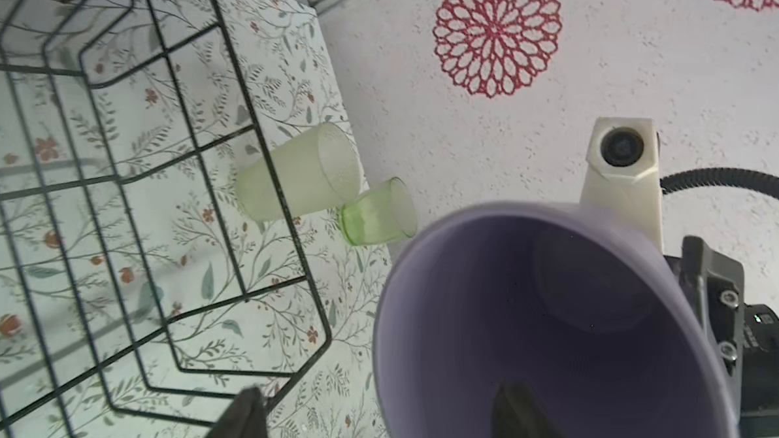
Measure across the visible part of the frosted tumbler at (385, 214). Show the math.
Real span ~ 10.4 cm
Edge pixels: (345, 235), (412, 202)
Span in pixels = sqrt((412 - 345)**2 + (235 - 202)**2) = 75 px
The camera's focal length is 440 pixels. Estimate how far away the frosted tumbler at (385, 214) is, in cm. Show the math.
Distance = focal length * real span / span in pixels = 440 * 10.4 / 75 = 61.0 cm
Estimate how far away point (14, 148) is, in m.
0.290
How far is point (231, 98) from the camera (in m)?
0.501
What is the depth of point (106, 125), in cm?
35.4
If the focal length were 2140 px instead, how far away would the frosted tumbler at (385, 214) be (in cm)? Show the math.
Distance = focal length * real span / span in pixels = 2140 * 10.4 / 75 = 296.7 cm
